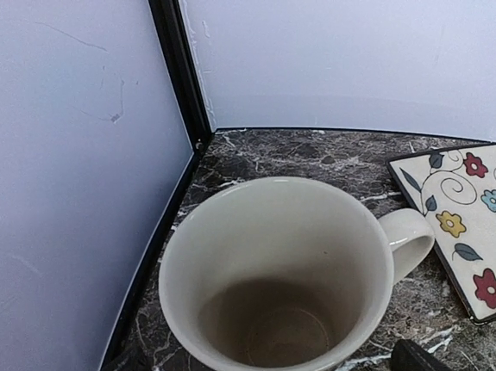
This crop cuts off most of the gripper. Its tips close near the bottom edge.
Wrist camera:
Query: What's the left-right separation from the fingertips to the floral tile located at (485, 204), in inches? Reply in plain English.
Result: The left-right offset of the floral tile with respect to the end effector is 9.6 inches to the right.
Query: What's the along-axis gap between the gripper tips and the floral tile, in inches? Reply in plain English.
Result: The approach-axis offset between the TCP and the floral tile is 7.4 inches.
